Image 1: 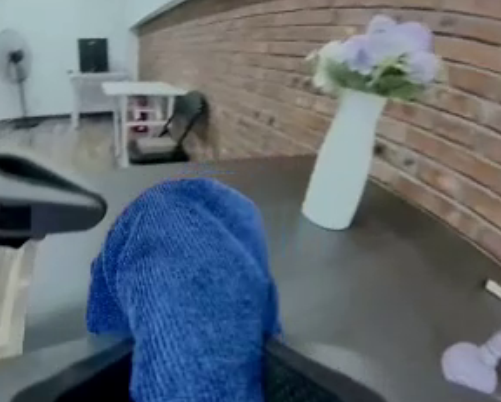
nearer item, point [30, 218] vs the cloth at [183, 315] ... The cloth at [183, 315].
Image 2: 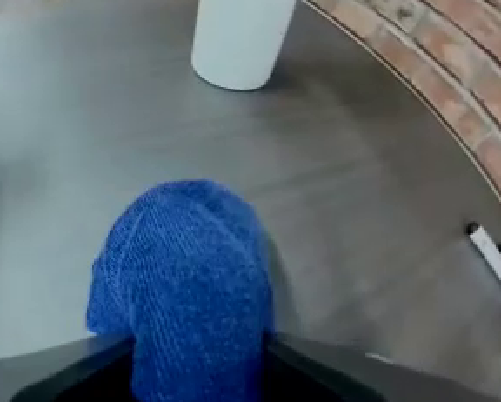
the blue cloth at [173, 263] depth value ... 9.2 cm.
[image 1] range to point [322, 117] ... 86.8 cm.
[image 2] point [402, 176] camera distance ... 27.5 cm.
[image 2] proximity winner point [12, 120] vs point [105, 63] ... Point [12, 120].
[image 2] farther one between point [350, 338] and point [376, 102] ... Point [376, 102].
